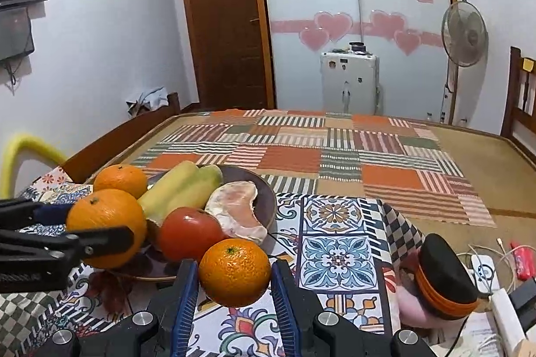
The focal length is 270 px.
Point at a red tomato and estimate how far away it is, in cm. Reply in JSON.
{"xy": [187, 233], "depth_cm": 19.0}
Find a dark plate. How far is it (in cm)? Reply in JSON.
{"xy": [148, 264], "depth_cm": 22.3}
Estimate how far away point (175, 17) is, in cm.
231.8
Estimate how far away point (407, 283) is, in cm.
34.2
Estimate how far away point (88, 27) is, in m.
1.34
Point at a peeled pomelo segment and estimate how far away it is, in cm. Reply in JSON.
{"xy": [231, 201], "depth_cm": 25.8}
